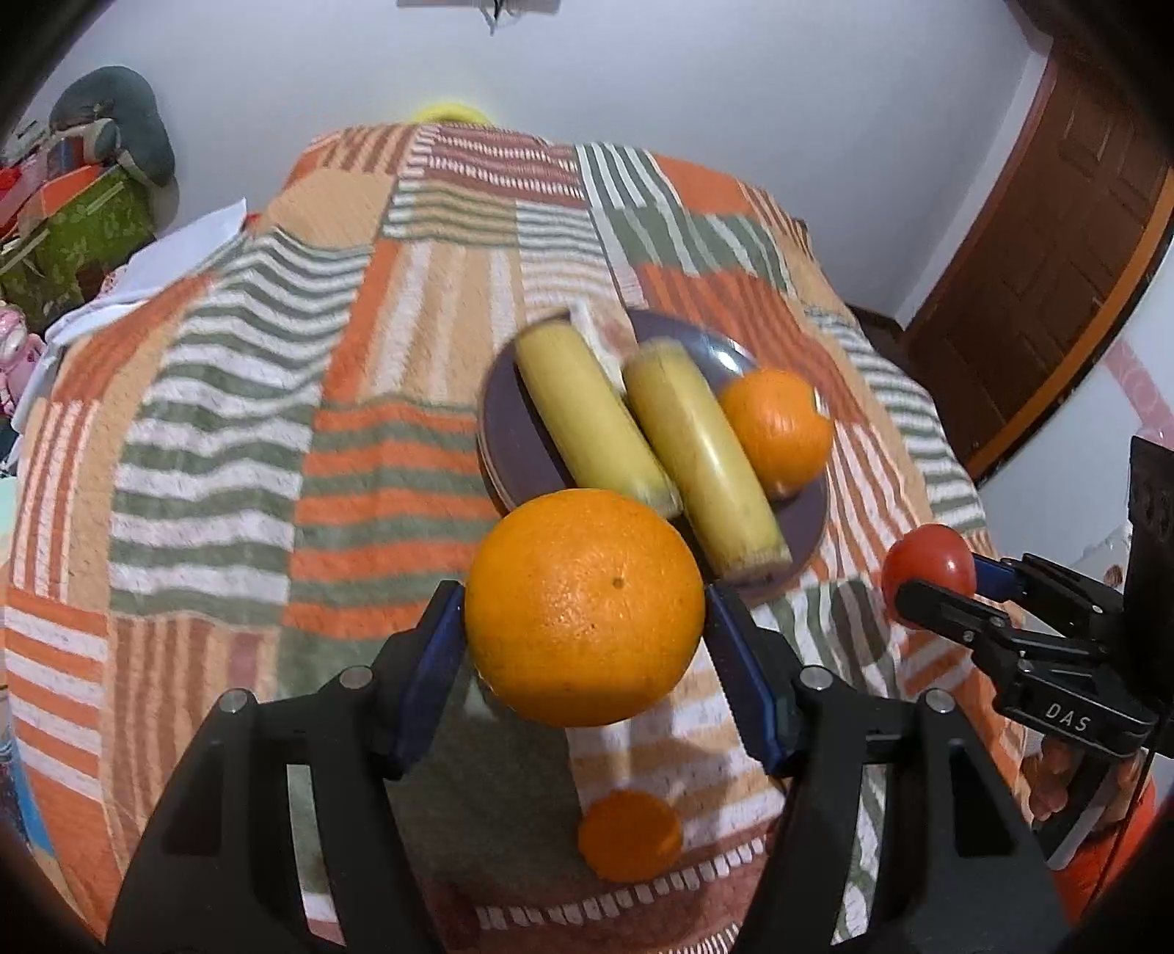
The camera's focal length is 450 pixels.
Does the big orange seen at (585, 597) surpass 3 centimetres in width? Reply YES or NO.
YES

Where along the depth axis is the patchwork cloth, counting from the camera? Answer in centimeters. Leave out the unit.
15.9

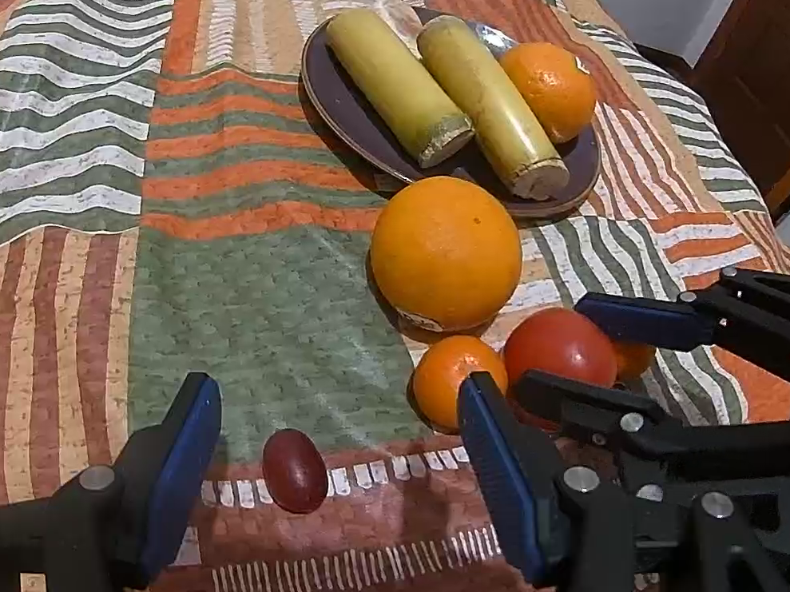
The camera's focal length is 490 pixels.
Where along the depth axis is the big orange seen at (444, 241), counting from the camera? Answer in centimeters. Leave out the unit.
17.9

